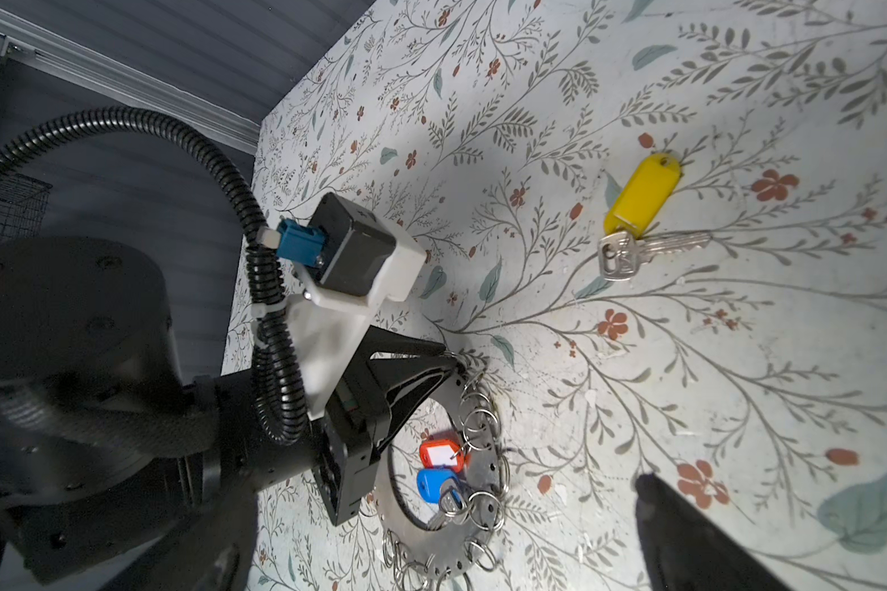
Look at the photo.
**Question:** Which way, right or left, would the red-tagged key at (440, 453) travel in the picture if someone kicked it straight away from the yellow-tagged key at (641, 196)?
**Answer:** left

**Question:** Scanning the photo bottom row first and moving up, which gets encountered later, the blue-tagged key at (434, 487) or the yellow-tagged key at (641, 196)?
**Answer:** the yellow-tagged key

**Question:** With x increasing rightward in the image, would sorting the list [the blue-tagged key at (434, 487), the yellow-tagged key at (641, 196)] by ascending x leave it unchanged?
**Answer:** yes

